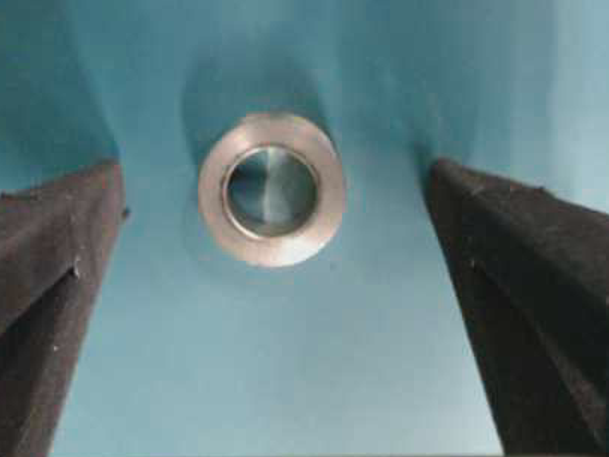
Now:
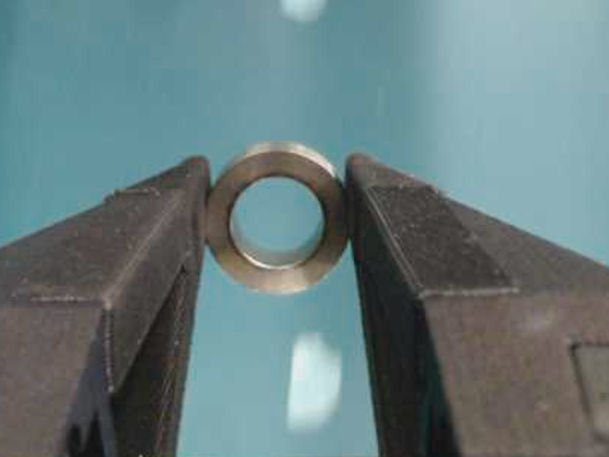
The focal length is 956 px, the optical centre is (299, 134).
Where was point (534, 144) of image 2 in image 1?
out of view
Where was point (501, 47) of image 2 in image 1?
out of view
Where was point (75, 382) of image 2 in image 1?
on the gripper
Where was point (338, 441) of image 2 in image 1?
[329, 278]
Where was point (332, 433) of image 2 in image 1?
[321, 269]
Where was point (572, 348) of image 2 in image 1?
on the gripper
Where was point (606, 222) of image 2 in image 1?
out of view
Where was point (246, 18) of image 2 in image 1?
out of view
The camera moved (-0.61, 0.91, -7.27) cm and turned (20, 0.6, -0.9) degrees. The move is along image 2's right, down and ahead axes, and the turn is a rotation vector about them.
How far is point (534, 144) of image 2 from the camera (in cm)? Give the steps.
Same point in image 1: out of view, so can't triangulate
Depth ≈ 23.3 cm
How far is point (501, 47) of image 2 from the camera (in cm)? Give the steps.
Same point in image 1: out of view, so can't triangulate
Depth ≈ 23.7 cm
